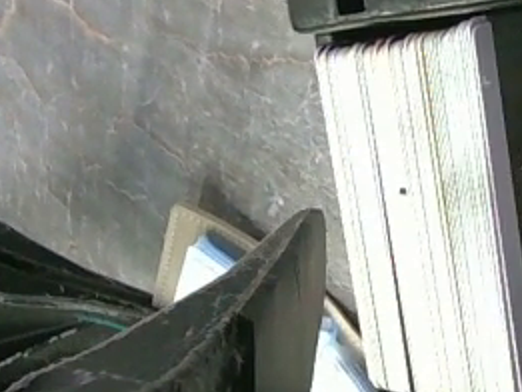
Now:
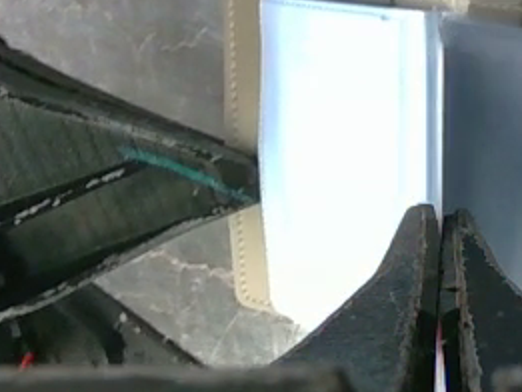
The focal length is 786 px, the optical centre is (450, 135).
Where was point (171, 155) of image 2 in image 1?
[113, 319]
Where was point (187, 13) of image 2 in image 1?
[132, 176]
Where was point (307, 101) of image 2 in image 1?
hidden
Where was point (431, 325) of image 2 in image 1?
on the gripper
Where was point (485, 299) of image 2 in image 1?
on the gripper
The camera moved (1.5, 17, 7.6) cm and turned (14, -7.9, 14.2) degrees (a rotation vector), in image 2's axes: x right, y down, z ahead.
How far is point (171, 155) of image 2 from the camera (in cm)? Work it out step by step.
Same point in image 1: (113, 319)
Lens distortion: small
With the camera's turn undone = (113, 319) rotated by (-14, 7.9, -14.2) degrees = (289, 594)
Shift in y = 594 − 155 = 439 px
Pixels from centre = 594 − 135 = 459 px
Depth = (focal length × move down − pixels from centre × move ahead) ÷ shift = (786 × 17 − 459 × 7.6) ÷ 439 = (13362 − 3488.4) ÷ 439 = 9873.6 ÷ 439 = 22.5 cm
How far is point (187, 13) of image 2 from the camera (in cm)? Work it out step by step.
Same point in image 1: (132, 176)
Lens distortion: small
With the camera's turn undone = (132, 176) rotated by (-14, 7.9, -14.2) degrees = (282, 433)
Shift in y = 433 − 13 = 420 px
Pixels from centre = 433 − 135 = 298 px
Depth = (focal length × move down − pixels from centre × move ahead) ÷ shift = (786 × 17 − 298 × 7.6) ÷ 420 = (13362 − 2264.8) ÷ 420 = 11097.2 ÷ 420 = 26.4 cm
